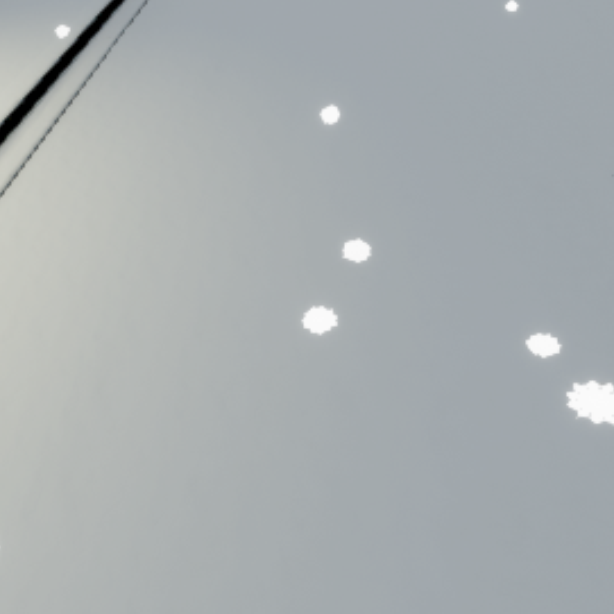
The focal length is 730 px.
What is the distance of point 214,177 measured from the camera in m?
5.85

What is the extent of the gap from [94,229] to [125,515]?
2.71m

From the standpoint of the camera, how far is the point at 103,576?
310cm

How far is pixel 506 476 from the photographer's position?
3.39 meters

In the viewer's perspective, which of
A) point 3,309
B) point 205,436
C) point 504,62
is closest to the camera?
point 205,436

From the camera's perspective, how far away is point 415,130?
609cm

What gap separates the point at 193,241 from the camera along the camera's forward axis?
510cm

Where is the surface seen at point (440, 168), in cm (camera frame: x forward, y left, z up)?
(553, -93, 103)

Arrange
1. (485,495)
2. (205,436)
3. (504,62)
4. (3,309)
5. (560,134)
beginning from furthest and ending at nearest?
(504,62), (560,134), (3,309), (205,436), (485,495)

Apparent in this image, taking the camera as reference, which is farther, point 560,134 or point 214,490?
point 560,134

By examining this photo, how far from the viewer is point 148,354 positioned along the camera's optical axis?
4.19 metres

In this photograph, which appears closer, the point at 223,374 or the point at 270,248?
the point at 223,374

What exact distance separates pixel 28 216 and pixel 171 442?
3001mm

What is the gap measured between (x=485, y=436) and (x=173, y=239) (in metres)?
2.58

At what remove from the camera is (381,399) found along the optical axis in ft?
12.4

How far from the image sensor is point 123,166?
246 inches

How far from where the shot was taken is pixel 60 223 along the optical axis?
18.2 feet

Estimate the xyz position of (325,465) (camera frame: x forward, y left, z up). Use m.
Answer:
(3.50, -0.05, -0.71)

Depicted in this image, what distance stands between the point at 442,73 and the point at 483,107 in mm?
896

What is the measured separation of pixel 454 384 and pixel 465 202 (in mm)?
1721

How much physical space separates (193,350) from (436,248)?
165 cm

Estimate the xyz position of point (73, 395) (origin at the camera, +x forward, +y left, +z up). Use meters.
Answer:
(3.97, 1.32, -0.50)
